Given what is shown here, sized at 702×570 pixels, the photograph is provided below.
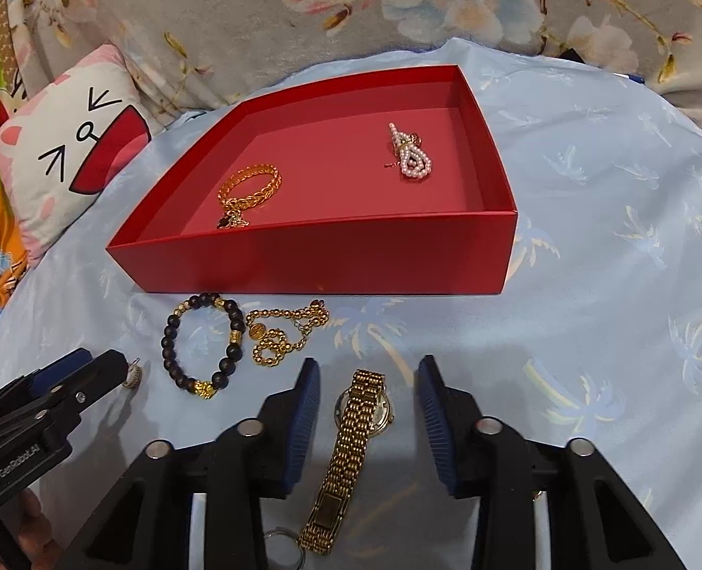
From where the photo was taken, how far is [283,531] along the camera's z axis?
94 mm

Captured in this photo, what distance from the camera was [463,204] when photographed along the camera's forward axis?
184mm

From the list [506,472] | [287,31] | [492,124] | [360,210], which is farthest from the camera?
[287,31]

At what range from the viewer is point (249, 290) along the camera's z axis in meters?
0.173

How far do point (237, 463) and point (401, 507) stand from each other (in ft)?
0.213

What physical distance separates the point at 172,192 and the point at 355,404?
0.740 feet

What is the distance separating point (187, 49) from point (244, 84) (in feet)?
0.449

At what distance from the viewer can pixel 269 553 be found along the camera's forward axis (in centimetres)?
8.8

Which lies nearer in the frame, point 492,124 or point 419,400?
point 419,400

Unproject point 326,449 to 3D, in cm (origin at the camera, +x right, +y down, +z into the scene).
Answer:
(-1.1, 6.5, 11.4)

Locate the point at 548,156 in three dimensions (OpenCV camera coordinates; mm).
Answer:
(153, -102, 200)

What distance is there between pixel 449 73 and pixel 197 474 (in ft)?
1.119

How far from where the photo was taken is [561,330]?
0.392ft

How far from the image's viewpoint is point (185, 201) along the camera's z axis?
0.804 feet

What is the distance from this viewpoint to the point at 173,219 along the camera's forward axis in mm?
232

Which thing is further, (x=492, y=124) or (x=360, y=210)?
(x=492, y=124)

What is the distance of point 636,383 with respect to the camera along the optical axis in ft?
0.300

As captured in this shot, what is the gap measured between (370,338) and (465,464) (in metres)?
0.082

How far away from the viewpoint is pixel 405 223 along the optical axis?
11.6 cm

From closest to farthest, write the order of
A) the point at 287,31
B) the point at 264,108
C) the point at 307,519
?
the point at 307,519 → the point at 264,108 → the point at 287,31

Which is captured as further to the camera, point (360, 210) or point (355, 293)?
point (360, 210)

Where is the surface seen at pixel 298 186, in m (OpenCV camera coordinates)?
(-0.042, -0.077, 0.240)

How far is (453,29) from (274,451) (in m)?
0.505
